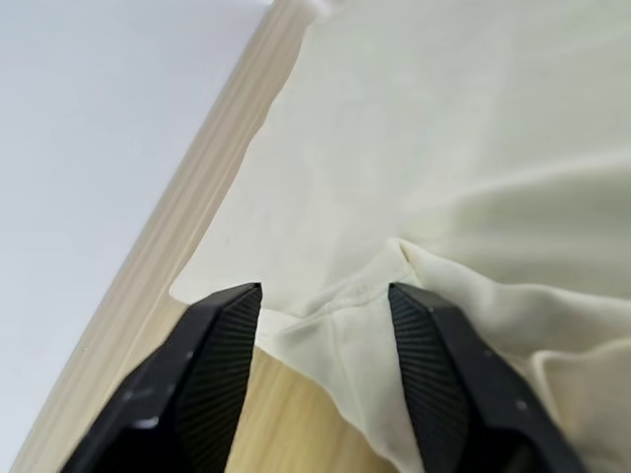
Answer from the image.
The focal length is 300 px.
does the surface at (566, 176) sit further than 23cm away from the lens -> No
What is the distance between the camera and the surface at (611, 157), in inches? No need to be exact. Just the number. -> 4
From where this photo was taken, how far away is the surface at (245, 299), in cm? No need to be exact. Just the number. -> 9
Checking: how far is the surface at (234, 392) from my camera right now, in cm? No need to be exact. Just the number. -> 8
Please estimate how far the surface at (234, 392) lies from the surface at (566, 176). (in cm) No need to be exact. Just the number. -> 14
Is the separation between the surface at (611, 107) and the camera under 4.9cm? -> No
